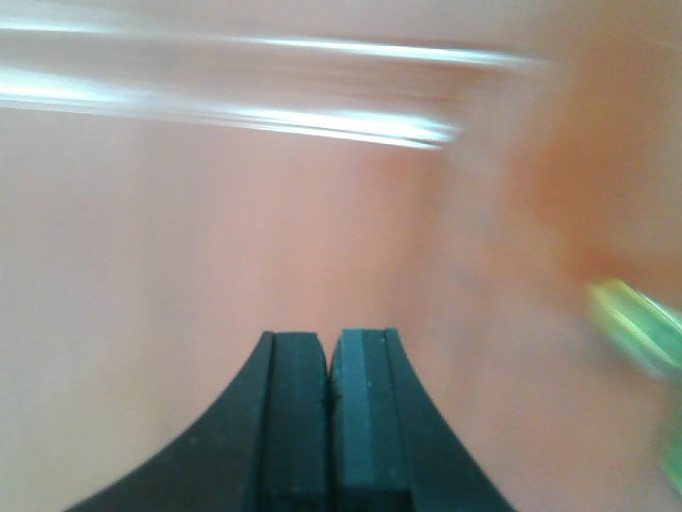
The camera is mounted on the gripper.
the spot at x=137, y=474 camera range (inches):
3
camera-to-spot at x=232, y=385 distance (inches):
4
depth at the spot at x=386, y=472 (inches):
3
the spot at x=351, y=494 z-depth (inches):
3
the spot at x=384, y=405 camera depth (inches):
3
which farther the spot at x=369, y=447 vs the spot at x=303, y=344:
spot at x=303, y=344
